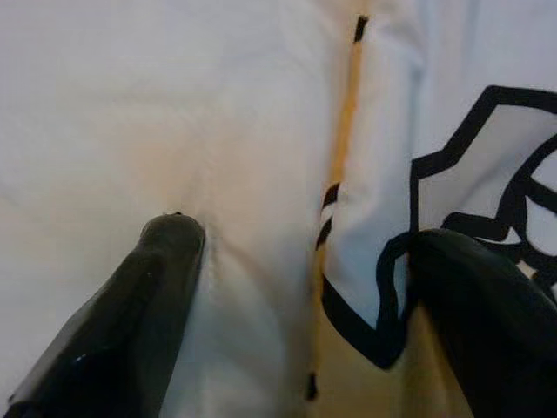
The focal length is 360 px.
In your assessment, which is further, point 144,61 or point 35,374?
point 144,61

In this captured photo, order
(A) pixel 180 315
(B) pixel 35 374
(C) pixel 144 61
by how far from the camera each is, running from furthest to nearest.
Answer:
(C) pixel 144 61 → (A) pixel 180 315 → (B) pixel 35 374

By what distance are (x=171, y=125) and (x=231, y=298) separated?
0.053 m

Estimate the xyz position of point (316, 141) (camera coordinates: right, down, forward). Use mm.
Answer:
(10, -19, 98)

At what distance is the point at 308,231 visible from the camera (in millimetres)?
93

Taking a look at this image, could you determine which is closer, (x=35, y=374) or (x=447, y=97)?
(x=35, y=374)

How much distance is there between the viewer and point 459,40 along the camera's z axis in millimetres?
100

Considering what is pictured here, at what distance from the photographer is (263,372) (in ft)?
0.288

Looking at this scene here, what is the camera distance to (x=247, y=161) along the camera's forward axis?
0.328ft

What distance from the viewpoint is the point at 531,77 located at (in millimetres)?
101

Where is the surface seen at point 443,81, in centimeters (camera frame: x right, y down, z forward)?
(4.6, -3.6, 10.0)

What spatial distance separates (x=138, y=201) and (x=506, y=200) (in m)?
0.106

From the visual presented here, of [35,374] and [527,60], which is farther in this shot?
[527,60]

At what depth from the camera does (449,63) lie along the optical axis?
0.101m

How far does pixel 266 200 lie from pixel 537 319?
0.064 meters

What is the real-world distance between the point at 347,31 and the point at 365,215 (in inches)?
2.16

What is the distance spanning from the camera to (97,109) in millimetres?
104

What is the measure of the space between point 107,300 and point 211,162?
49mm

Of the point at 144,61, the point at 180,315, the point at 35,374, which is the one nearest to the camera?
the point at 35,374

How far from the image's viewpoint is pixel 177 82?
0.347 ft

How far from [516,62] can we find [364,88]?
0.156ft

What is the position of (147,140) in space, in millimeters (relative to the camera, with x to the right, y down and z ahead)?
(-39, -20, 104)

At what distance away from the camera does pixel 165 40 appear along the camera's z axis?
0.355 feet
